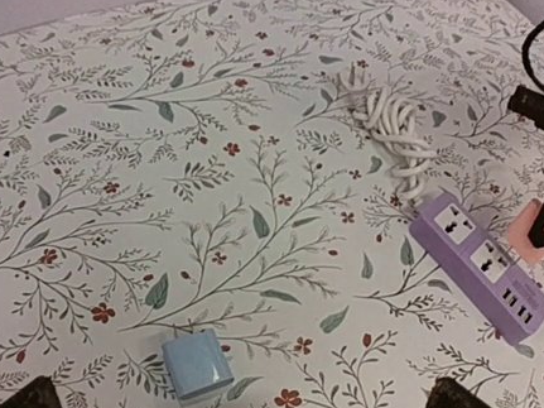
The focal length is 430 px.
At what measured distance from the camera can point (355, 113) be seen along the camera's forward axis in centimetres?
47.7

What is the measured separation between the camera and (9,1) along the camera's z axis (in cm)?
48.0

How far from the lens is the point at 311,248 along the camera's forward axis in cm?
38.5

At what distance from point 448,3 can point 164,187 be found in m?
0.642

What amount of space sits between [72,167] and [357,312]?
0.307 m

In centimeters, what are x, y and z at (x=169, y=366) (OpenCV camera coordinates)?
(-7.2, 11.8, 28.8)

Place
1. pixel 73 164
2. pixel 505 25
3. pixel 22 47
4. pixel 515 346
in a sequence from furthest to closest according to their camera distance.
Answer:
pixel 505 25 > pixel 22 47 > pixel 73 164 > pixel 515 346

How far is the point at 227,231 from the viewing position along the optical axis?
0.384 m

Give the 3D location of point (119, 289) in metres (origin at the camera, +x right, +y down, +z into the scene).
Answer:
(-0.127, 0.073, 0.339)

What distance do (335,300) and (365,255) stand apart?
0.054 metres

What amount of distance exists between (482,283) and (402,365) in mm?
103

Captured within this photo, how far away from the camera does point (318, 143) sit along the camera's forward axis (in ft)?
1.498

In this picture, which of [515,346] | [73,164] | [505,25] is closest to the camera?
[515,346]

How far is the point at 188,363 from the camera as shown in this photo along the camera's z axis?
289 mm

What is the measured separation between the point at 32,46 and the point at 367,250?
508 millimetres

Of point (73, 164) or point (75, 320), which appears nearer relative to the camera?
point (75, 320)

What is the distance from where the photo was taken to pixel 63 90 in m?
0.461

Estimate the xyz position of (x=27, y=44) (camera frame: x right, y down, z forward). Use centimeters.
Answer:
(-34.1, -22.2, 50.5)

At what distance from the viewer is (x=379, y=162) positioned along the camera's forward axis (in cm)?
45.3

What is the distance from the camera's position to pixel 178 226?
0.380 m

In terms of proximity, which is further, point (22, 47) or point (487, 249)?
point (22, 47)

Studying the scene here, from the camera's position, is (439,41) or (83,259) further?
(439,41)

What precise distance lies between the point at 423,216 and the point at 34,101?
17.54 inches
